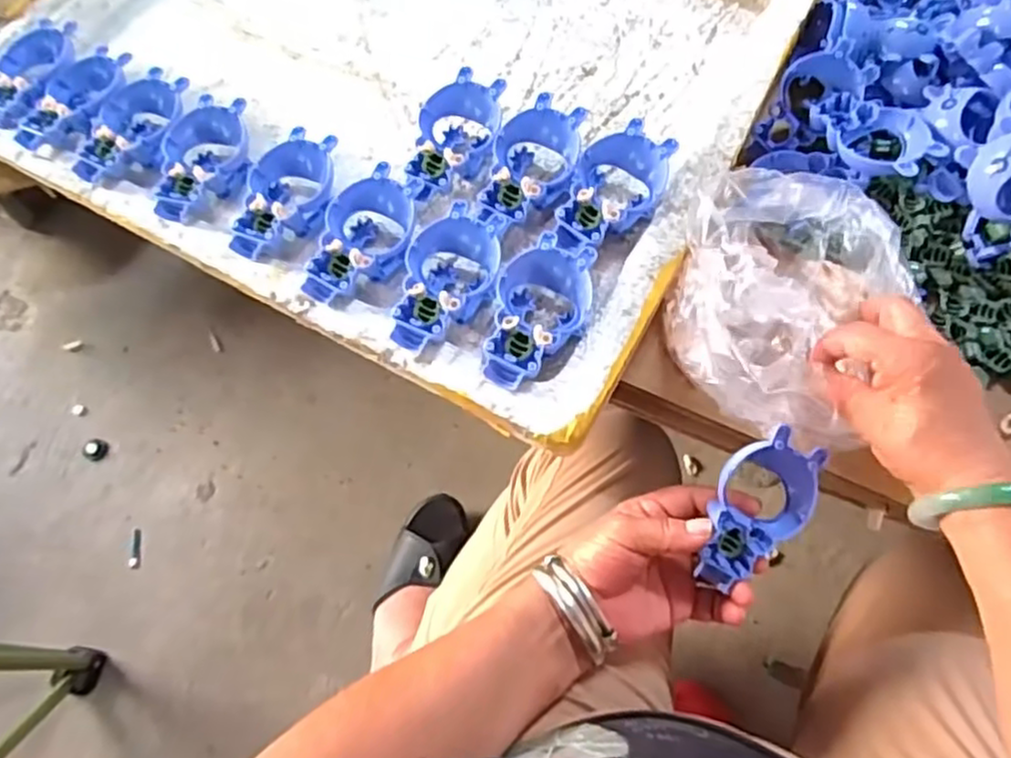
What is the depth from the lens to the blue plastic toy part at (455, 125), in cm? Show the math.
Edge pixels: (469, 67), (427, 200)
Actual span across the view: about 10.2 cm
Span in pixels = sqrt((469 - 427)^2 + (200 - 67)^2) = 139 px
Focal length: about 700 px
Distance from the camera = focal length * actual span / span in pixels = 700 * 10.2 / 139 = 51.4 cm
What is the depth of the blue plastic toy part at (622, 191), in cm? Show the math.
Edge pixels: (642, 123), (576, 256)
Actual span across the view: about 10.3 cm
Span in pixels = sqrt((642 - 576)^2 + (256 - 123)^2) = 148 px
Distance from the camera = focal length * actual span / span in pixels = 700 * 10.3 / 148 = 48.7 cm
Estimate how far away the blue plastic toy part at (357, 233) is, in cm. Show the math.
Edge pixels: (382, 163), (333, 304)
Actual span across the view: about 10.2 cm
Span in pixels = sqrt((382 - 333)^2 + (304 - 163)^2) = 149 px
Distance from the camera = focal length * actual span / span in pixels = 700 * 10.2 / 149 = 47.9 cm
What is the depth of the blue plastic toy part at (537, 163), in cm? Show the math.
Edge pixels: (548, 94), (495, 230)
Actual span across the view: about 10.4 cm
Span in pixels = sqrt((548 - 495)^2 + (230 - 94)^2) = 146 px
Distance from the camera = focal length * actual span / span in pixels = 700 * 10.4 / 146 = 49.9 cm
